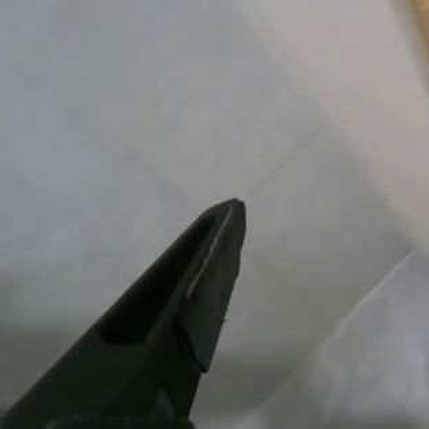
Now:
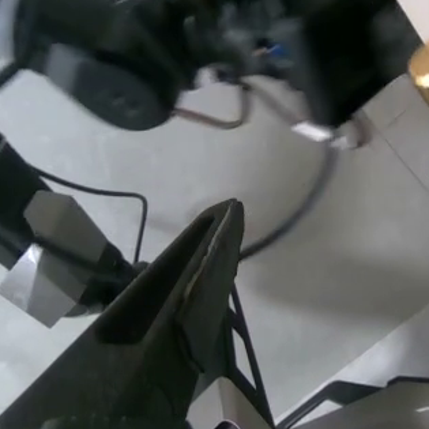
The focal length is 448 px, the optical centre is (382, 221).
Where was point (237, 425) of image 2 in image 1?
out of view
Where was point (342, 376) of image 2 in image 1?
out of view
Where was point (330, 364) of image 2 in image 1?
out of view
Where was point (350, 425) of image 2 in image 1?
out of view
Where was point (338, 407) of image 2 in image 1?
out of view
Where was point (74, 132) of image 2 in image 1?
out of view
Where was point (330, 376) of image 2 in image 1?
out of view
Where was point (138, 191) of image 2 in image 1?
out of view
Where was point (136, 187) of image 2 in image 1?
out of view
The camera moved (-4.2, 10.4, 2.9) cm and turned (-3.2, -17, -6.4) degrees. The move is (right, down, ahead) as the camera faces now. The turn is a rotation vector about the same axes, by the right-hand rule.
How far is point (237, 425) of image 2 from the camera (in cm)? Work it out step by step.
Match in image 1: out of view, so can't triangulate
Depth by eye ≈ 42.3 cm
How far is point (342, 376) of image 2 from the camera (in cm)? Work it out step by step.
Match in image 1: out of view, so can't triangulate
Depth by eye ≈ 101.1 cm
